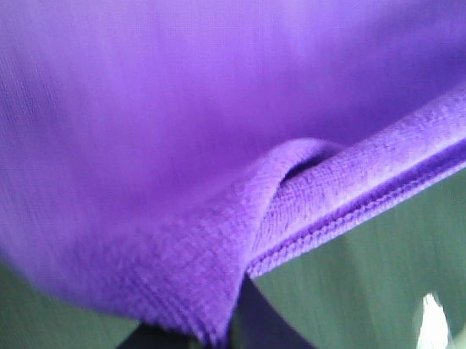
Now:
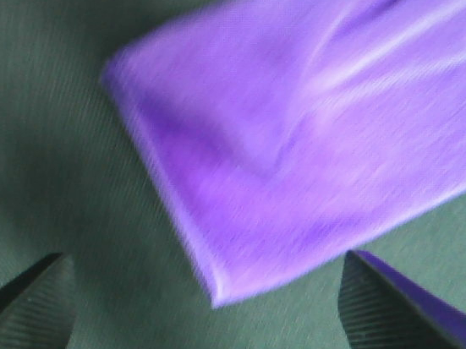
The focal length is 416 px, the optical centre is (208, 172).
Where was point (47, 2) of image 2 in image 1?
out of view
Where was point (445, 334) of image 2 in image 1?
on the gripper
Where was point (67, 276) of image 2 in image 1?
on the gripper
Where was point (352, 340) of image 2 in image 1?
on the gripper
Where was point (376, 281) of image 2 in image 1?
on the gripper
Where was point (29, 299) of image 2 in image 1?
on the gripper
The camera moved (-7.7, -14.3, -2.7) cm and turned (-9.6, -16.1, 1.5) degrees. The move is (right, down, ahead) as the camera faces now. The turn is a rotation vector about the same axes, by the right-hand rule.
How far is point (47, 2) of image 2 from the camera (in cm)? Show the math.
In image 1: out of view, so can't triangulate
Depth ≈ 16.6 cm
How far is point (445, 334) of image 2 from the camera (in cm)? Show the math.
In image 1: it moves with the camera, so can't triangulate
Depth ≈ 7.7 cm
